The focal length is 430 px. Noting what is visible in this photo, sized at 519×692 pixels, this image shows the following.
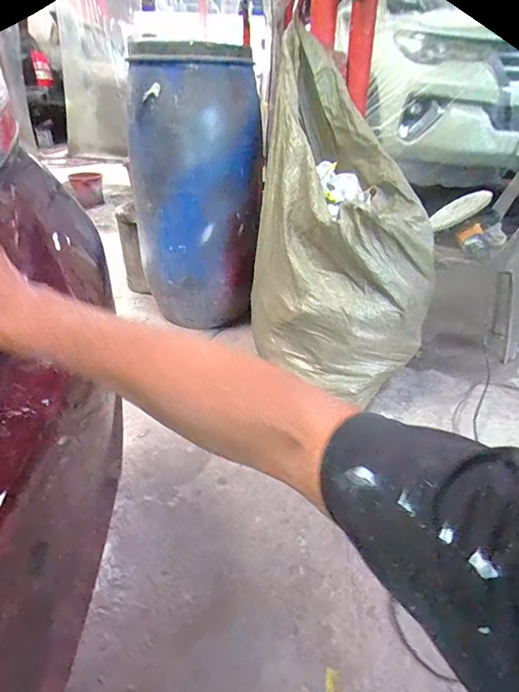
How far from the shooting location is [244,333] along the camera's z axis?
1617mm

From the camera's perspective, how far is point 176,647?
788mm

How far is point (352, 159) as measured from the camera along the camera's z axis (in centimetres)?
132.3

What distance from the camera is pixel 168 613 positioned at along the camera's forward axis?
0.834 m

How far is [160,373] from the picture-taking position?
302 millimetres

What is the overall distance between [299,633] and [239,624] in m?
0.116

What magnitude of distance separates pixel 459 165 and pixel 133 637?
258.9 cm

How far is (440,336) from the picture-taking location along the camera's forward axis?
2011 millimetres

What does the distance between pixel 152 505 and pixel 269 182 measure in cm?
98.7

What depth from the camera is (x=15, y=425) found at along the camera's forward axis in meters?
0.337

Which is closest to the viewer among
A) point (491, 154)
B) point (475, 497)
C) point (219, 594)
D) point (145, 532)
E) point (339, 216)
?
point (475, 497)

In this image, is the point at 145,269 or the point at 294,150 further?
the point at 145,269

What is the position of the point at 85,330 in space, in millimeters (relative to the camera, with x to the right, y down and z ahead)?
(-122, -11, 301)

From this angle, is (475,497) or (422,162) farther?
(422,162)

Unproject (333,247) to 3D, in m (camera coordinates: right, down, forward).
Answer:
(0.195, -0.260, 1.135)

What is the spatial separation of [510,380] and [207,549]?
1265 millimetres

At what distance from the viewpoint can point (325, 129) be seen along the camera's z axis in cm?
132.8

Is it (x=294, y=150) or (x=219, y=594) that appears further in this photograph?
(x=294, y=150)

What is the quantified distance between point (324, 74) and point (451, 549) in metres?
1.366

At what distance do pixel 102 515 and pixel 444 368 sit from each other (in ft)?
4.878

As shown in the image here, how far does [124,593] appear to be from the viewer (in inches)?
33.54

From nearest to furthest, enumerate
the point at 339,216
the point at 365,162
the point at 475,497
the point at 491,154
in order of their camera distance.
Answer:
the point at 475,497
the point at 339,216
the point at 365,162
the point at 491,154

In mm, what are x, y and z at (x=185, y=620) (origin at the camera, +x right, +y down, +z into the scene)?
(-143, 527, 825)
